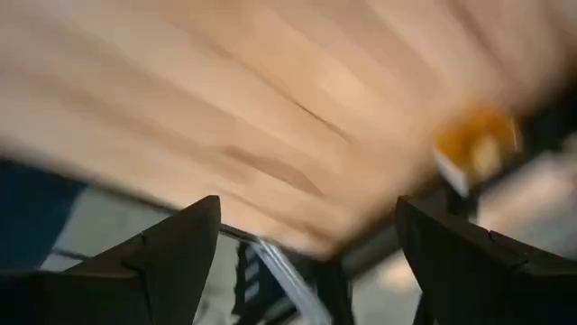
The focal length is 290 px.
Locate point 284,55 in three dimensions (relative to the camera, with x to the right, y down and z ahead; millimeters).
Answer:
(-3, -96, 262)

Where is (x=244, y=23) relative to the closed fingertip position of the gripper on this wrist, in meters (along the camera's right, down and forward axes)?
(-0.046, -0.134, 0.135)

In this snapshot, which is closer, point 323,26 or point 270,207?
point 323,26

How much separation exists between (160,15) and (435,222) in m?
0.253

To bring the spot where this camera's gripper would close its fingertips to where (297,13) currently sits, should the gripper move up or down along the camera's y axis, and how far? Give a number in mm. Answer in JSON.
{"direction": "up", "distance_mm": 140}

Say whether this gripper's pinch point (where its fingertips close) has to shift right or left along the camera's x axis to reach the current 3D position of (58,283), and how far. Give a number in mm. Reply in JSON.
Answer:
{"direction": "left", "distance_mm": 41}

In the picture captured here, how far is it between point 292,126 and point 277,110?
0.025 meters

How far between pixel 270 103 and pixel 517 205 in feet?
1.120

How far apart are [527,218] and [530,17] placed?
281 millimetres

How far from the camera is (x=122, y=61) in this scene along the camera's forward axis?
0.262 meters

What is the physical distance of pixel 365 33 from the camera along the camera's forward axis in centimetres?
25.1

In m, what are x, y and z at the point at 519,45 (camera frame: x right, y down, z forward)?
(0.207, -0.104, 0.259)

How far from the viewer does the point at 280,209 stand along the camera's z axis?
1.307 ft

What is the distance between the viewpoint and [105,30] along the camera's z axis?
0.803ft

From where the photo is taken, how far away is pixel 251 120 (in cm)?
30.6

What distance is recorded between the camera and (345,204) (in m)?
0.392

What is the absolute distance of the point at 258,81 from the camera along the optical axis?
0.278m

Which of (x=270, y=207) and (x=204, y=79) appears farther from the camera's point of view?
(x=270, y=207)

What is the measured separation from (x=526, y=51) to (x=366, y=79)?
0.473 ft

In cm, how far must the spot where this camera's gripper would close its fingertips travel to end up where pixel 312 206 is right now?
28.9

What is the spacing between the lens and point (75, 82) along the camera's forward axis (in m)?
0.274

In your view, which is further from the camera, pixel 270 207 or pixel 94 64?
pixel 270 207

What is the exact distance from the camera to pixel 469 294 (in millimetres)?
72

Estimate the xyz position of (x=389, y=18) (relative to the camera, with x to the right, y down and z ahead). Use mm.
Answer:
(85, -120, 243)

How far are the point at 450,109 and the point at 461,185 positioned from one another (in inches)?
3.60
